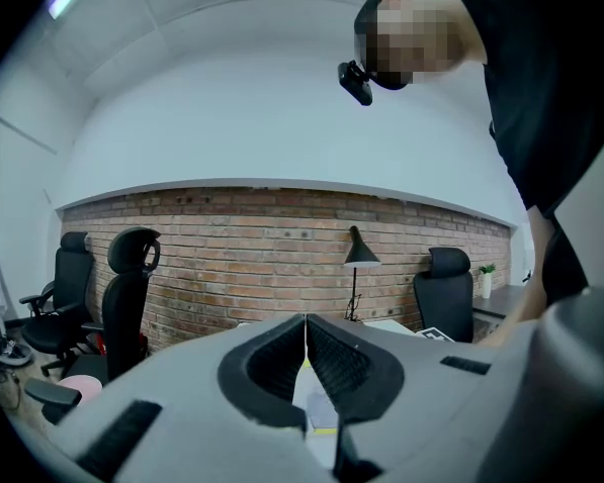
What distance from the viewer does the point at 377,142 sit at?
69.8cm

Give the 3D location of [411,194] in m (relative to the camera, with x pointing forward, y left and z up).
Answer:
(0.689, -0.581, 0.250)

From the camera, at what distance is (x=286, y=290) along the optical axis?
729 millimetres

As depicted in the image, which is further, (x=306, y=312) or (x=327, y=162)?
(x=306, y=312)

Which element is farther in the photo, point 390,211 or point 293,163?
point 390,211

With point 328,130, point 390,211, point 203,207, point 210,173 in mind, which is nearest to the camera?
point 210,173

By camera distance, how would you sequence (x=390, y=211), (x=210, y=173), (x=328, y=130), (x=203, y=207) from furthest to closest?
(x=390, y=211) → (x=203, y=207) → (x=328, y=130) → (x=210, y=173)

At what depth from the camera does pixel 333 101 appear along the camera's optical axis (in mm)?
711

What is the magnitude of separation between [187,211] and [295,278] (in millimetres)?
707

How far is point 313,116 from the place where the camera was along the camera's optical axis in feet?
2.250

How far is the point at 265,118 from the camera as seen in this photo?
66.6cm

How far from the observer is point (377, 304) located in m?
0.750

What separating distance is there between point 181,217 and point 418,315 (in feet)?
5.009

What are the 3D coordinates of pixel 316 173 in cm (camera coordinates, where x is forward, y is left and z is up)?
(65.1, -6.3, 30.9)

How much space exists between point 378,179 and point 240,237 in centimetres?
75.2

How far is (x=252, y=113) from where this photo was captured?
0.665m

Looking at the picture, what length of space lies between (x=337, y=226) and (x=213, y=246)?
65.1cm

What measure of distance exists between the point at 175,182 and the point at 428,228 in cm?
149.4

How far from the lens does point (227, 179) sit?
63.9 centimetres

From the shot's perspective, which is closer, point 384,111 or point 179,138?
point 179,138

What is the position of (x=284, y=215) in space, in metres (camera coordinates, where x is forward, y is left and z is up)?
(0.768, 0.088, 0.132)

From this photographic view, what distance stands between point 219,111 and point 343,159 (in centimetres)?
76.6

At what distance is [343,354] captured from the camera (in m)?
0.066
